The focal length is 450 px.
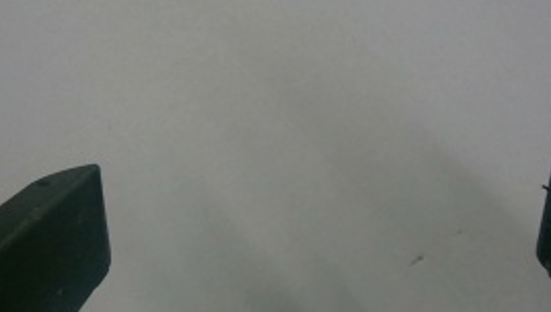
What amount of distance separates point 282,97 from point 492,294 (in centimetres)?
10.6

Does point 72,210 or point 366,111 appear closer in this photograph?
point 72,210

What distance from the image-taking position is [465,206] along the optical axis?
16.0 cm

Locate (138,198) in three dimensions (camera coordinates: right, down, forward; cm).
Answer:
(-5.1, 1.6, 16.7)

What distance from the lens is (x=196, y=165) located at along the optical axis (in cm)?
17.3

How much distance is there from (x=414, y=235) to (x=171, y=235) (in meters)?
0.086

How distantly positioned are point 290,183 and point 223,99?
4.8cm

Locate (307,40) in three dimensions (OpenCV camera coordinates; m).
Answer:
(0.014, -0.052, 0.199)

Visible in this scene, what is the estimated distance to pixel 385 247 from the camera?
0.508ft

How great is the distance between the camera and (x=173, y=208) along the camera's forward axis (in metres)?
0.165

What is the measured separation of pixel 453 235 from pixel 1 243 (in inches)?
5.43

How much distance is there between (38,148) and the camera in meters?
0.179

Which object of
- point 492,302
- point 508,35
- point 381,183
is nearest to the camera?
point 492,302

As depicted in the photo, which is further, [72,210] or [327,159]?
[327,159]

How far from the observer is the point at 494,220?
0.157m

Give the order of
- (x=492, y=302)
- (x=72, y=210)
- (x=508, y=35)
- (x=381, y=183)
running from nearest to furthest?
1. (x=72, y=210)
2. (x=492, y=302)
3. (x=381, y=183)
4. (x=508, y=35)

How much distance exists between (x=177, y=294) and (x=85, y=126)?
0.081 meters

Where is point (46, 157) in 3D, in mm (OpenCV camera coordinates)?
(-90, 0, 177)

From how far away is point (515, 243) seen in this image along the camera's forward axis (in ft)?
0.502

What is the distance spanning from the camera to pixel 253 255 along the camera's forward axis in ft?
0.511

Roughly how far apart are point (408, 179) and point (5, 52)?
185 millimetres

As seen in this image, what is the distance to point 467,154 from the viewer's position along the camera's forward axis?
0.555ft
